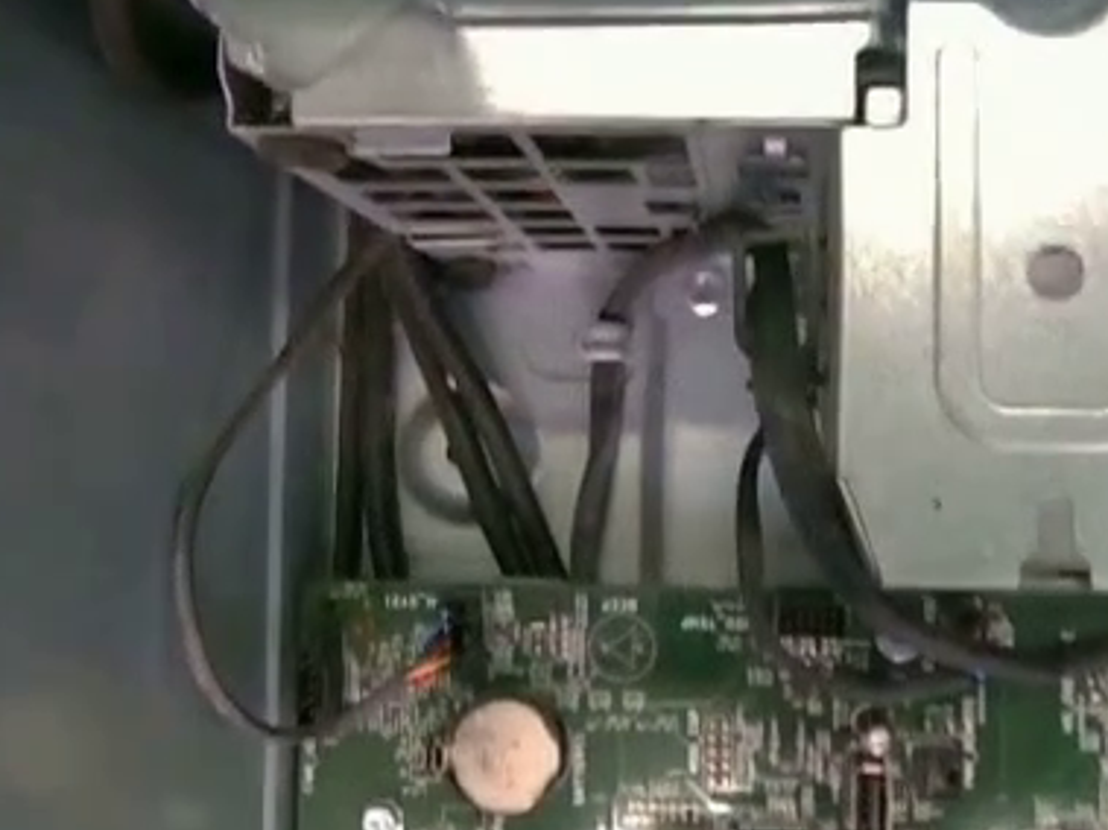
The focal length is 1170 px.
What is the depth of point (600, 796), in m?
0.211
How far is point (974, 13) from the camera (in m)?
0.131
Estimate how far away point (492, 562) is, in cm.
22.9
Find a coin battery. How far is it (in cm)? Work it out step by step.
Location: (504, 746)
Opposite edges: (463, 714), (541, 793)
Apparent size = sqrt((541 - 463)^2 + (793 - 714)^2) = 111 px
Physical size: about 2.0 cm
Depth = focal length * physical size / apparent size = 1170 * 2.0 / 111 = 21.1 cm
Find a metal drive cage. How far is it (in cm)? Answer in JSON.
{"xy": [1053, 150], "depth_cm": 13.0}
